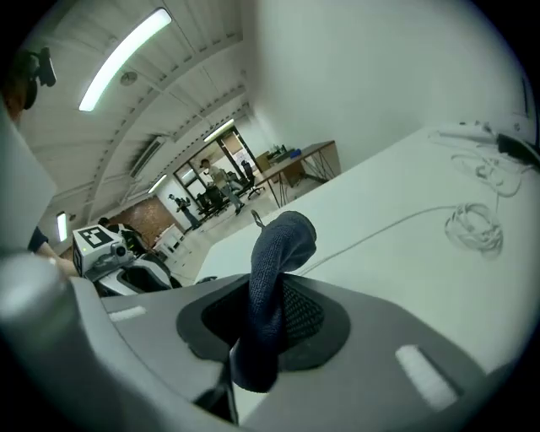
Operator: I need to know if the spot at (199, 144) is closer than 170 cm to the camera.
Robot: No.
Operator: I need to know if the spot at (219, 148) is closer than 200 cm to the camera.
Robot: No.
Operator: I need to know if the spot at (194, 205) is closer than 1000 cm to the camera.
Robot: Yes.
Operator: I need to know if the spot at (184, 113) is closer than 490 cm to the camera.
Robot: Yes.
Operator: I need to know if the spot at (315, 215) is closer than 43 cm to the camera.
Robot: Yes.
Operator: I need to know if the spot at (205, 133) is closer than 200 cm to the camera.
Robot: No.
